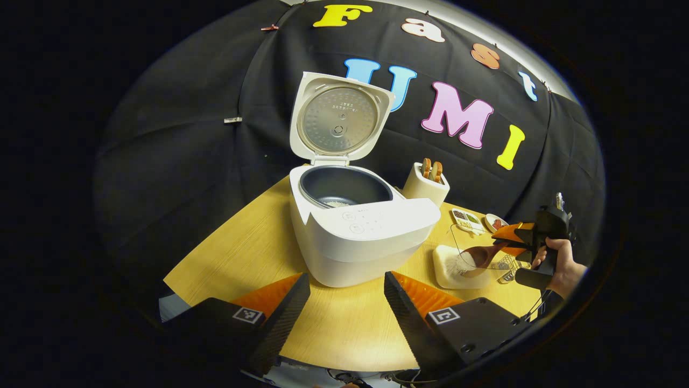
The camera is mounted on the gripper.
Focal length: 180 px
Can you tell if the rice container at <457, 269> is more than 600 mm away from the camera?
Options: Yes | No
No
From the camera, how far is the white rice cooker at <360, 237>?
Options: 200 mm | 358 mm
200 mm
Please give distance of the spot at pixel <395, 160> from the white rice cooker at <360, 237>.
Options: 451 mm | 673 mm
673 mm
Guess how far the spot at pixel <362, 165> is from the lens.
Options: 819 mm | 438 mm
819 mm
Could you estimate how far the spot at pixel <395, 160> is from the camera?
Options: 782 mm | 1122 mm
782 mm
